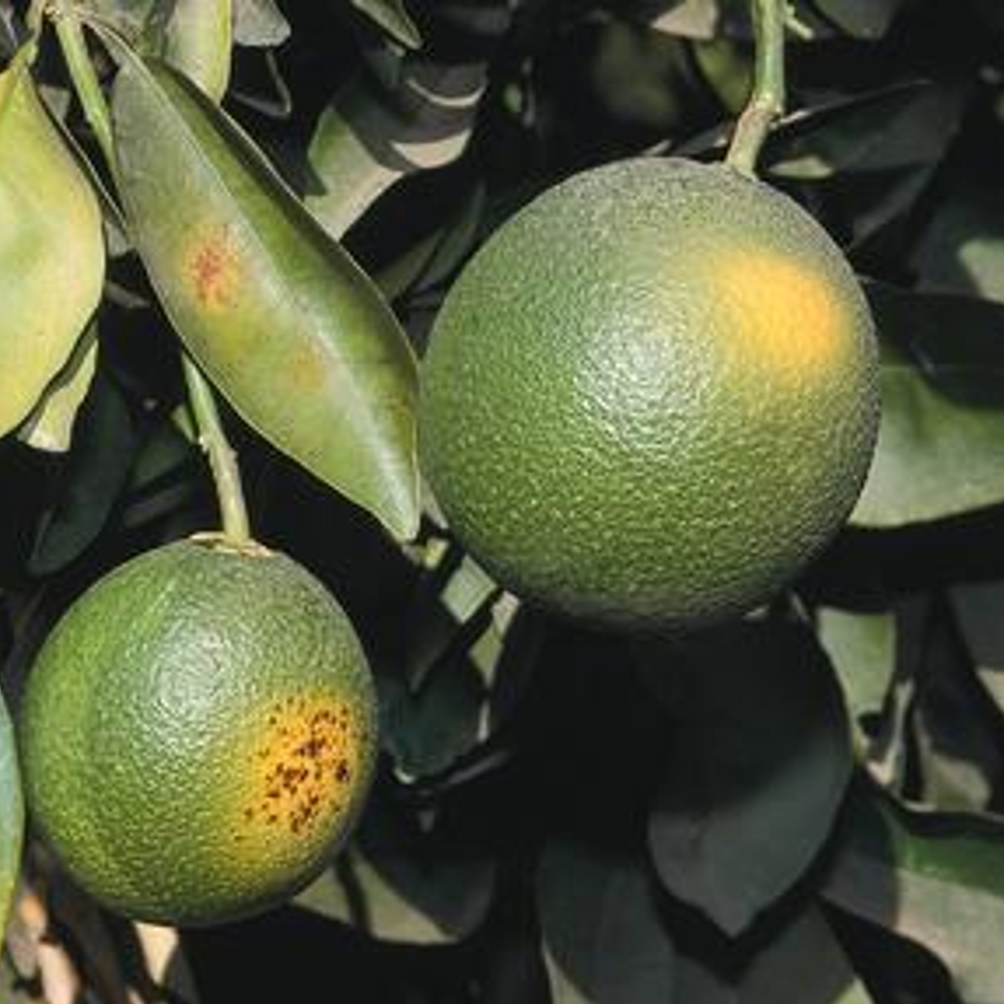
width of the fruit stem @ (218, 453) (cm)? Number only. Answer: 0.4
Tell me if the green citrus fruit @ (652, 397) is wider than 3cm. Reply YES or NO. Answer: YES.
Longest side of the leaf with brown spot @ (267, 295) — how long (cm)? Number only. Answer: 8.4
